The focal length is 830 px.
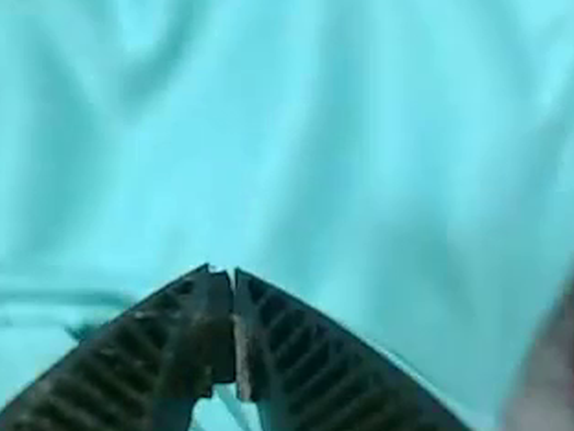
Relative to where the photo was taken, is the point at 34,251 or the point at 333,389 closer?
the point at 333,389

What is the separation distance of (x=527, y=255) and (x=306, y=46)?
7.0 cm

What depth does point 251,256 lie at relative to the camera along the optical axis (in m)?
0.19

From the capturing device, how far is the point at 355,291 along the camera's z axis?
0.632ft

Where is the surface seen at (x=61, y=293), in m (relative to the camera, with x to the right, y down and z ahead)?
(-0.050, 0.017, 0.187)

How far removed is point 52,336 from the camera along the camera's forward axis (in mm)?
188

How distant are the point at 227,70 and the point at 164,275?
4.8 cm

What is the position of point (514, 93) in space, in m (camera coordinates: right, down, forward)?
(0.052, -0.028, 0.191)

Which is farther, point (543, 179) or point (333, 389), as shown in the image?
point (543, 179)

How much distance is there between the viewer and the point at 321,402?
0.10 m

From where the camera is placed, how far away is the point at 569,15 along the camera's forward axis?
0.19 metres

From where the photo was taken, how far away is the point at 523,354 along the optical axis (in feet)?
0.65

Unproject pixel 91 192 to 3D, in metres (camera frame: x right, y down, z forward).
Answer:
(-0.043, -0.005, 0.185)

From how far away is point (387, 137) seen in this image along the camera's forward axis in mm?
189

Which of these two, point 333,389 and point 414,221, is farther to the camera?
point 414,221

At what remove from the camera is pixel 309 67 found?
186 mm

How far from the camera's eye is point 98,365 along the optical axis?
4.24 inches

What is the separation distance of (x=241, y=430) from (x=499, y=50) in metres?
0.10

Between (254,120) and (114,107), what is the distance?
0.101 feet

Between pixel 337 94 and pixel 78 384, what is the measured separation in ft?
0.34

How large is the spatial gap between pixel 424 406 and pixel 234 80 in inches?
4.05
